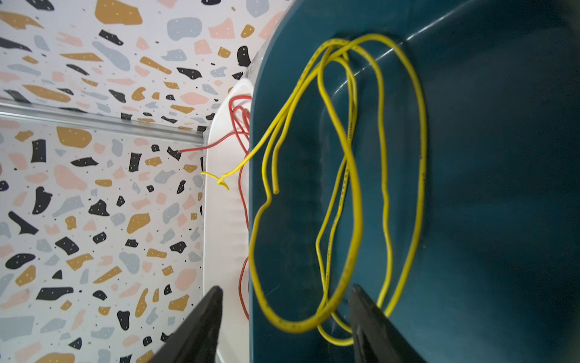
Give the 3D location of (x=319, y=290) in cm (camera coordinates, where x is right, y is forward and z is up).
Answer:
(2.6, 15.3, -7.8)

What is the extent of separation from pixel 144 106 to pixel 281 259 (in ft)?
1.782

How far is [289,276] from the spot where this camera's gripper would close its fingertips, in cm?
5.1

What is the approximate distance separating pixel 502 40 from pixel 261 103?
0.126 m

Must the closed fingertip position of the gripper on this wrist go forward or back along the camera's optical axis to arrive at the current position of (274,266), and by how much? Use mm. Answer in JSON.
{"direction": "forward", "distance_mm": 45}

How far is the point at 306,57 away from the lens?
0.460 ft

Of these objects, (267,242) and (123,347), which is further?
(123,347)

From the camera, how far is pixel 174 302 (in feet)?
1.953

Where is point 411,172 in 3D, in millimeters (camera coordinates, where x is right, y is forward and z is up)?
(72, 117, 4)

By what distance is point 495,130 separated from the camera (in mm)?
89

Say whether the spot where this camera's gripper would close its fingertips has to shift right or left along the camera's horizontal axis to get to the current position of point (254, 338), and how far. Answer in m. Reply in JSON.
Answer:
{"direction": "left", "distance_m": 0.018}

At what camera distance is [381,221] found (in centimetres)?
12.9

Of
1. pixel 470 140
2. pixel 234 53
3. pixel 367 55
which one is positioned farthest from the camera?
pixel 234 53

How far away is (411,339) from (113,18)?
0.456m

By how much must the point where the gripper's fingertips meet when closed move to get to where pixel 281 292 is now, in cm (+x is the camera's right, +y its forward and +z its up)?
(-0.1, 4.5, -2.1)

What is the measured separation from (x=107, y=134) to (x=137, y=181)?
0.454 ft

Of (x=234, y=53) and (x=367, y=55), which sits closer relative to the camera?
(x=367, y=55)

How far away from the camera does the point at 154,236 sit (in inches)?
23.18

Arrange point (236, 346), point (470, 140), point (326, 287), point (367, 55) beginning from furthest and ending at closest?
point (236, 346), point (326, 287), point (367, 55), point (470, 140)

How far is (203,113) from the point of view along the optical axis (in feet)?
1.786

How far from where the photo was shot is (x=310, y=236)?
0.155 meters

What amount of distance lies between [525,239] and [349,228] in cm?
8.4

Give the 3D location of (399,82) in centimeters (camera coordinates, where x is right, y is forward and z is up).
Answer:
(7.0, 12.5, 5.6)

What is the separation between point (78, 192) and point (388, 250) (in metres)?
0.704

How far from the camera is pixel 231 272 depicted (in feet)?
0.912

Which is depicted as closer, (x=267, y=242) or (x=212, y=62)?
(x=267, y=242)

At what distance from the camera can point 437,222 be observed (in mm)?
105
